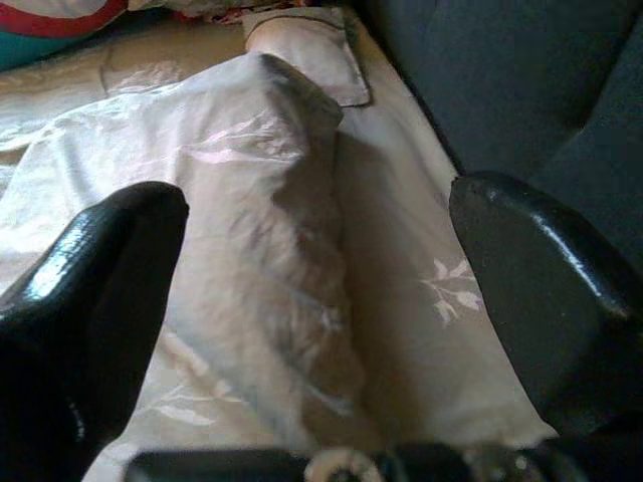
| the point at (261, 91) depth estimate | 42.7 centimetres |
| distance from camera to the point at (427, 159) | 51.7 centimetres |
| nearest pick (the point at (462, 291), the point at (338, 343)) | the point at (338, 343) |
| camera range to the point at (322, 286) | 30.5 centimetres |
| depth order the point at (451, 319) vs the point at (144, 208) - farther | the point at (451, 319) |
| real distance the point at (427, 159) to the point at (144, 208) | 48.3 centimetres |
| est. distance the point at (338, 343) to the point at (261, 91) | 28.0 centimetres |
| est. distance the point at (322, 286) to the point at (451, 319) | 14.9 centimetres |
